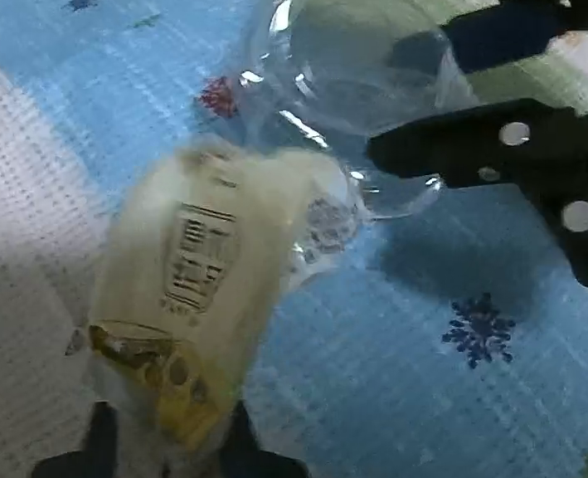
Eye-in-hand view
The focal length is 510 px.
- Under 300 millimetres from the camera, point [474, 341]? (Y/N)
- Y
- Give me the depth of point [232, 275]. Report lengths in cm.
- I'd say 10.5 centimetres.
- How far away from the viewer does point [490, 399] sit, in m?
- Point [490, 399] sits about 0.130 metres away.
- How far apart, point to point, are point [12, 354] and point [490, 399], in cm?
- Approximately 13.7 centimetres.
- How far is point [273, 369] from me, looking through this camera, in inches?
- Estimated at 5.2 inches.
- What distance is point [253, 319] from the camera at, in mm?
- Looks like 104 millimetres.
